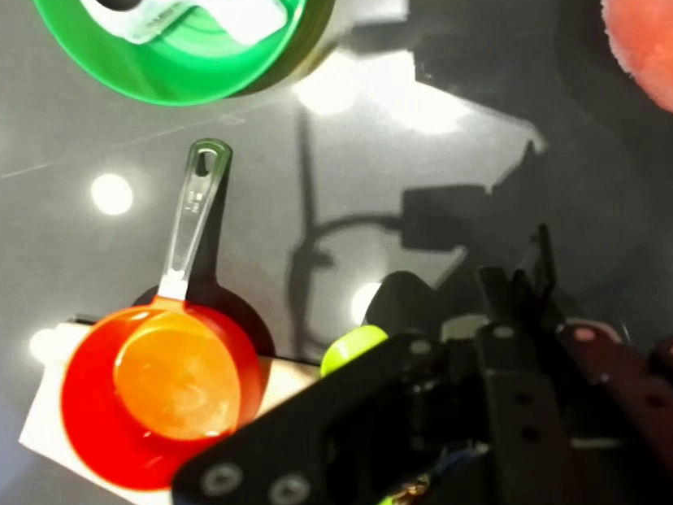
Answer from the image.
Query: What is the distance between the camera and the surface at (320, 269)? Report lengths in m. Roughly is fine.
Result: 0.32 m
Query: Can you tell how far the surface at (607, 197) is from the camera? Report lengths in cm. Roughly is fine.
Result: 28 cm
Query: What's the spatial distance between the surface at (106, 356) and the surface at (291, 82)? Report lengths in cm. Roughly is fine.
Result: 18 cm
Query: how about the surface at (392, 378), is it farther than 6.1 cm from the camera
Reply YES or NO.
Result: YES
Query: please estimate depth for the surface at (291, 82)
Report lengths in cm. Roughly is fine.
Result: 30 cm
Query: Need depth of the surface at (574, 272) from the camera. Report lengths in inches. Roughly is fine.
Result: 11 in
